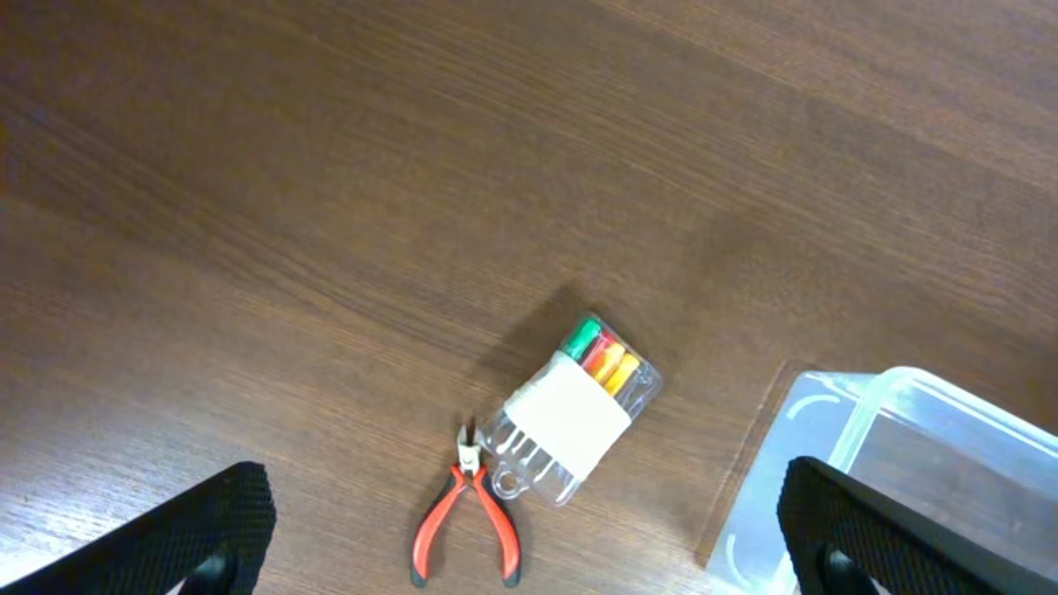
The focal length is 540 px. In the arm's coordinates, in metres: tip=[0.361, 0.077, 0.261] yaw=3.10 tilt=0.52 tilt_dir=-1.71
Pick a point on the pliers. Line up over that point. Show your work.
Pliers: pixel (468, 470)
Going straight down, the gripper lands at: (507, 373)
Offset right in the image ~ -0.024 m
Offset up in the image ~ -0.063 m
Image right, in the arm's axes = (cos(yaw), sin(yaw)) = (cos(3.10), sin(3.10)) = (-0.999, 0.042)
Image up, in the arm's axes = (-sin(yaw), cos(yaw)) = (-0.042, -0.999)
Move = offset right * image right + offset up * image up = -0.024 * (-0.999, 0.042) + (-0.063) * (-0.042, -0.999) = (0.027, 0.062) m
Goal = tip + move = (0.361, 0.077) + (0.027, 0.062) = (0.388, 0.139) m
Length of the move = sqrt(0.027**2 + 0.062**2) = 0.068 m
Lined up before moving (within 0.02 m)? 0.068 >= 0.02, so no
